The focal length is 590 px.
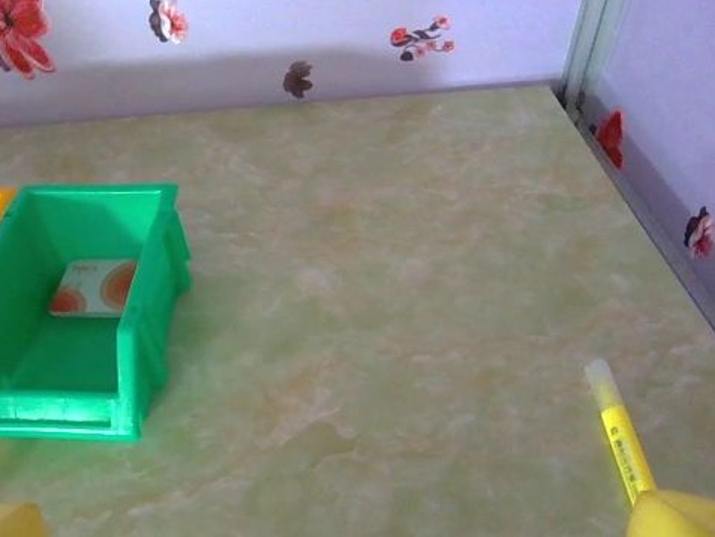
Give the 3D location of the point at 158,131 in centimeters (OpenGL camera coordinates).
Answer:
(-21.5, 14.7, -62.4)

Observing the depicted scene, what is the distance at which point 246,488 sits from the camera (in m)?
0.34

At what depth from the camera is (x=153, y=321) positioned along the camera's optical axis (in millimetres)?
367

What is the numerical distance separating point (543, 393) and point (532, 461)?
0.05m

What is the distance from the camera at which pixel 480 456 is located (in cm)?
35.6

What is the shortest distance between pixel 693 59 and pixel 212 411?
49.3 centimetres

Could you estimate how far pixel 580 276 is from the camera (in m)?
0.47

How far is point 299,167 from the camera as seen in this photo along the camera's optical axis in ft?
1.88

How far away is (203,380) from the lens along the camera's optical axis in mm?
396

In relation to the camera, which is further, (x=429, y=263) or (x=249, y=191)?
(x=249, y=191)

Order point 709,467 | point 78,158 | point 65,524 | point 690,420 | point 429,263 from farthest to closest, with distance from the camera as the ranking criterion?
point 78,158
point 429,263
point 690,420
point 709,467
point 65,524

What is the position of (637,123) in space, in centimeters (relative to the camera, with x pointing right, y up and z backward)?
(28.3, 14.6, -61.1)

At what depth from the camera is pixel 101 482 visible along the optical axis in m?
0.34

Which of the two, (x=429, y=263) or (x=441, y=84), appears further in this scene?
(x=441, y=84)

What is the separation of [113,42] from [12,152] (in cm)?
15.7

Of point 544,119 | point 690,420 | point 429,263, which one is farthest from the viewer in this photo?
point 544,119

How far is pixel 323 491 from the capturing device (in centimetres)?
33.9

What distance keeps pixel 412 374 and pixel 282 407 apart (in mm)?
91

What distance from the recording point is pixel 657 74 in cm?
57.2

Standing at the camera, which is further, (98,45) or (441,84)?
(441,84)

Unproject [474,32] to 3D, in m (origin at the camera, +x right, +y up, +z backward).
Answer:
(0.125, 0.253, -0.645)

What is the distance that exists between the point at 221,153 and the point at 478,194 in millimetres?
258

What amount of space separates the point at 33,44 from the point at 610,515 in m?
0.66
